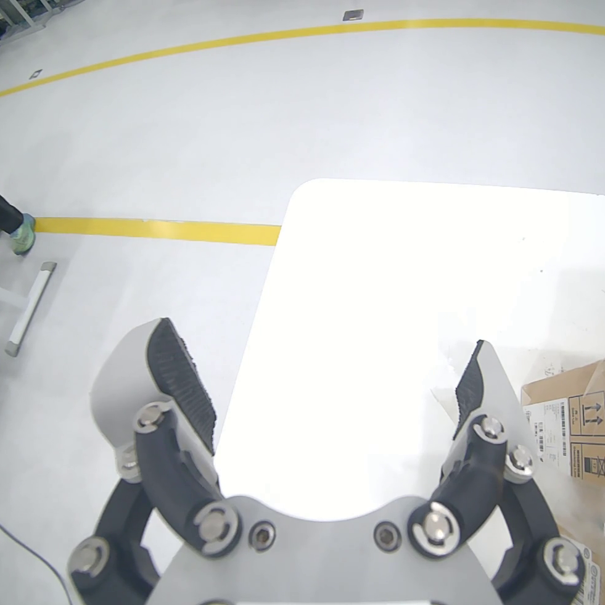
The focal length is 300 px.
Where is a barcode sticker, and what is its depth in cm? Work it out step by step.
Position in the image: (546, 419)
Edge pixels: (545, 402), (548, 463)
Span in pixels = √((548 - 545)² + (463 - 402)²) = 61 px
Actual span ≈ 5.7 cm
Depth = focal length × actual span / span in pixels = 300 × 5.7 / 61 = 28.0 cm
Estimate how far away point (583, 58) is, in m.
1.297
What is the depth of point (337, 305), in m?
0.430
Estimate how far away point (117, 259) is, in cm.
133.0
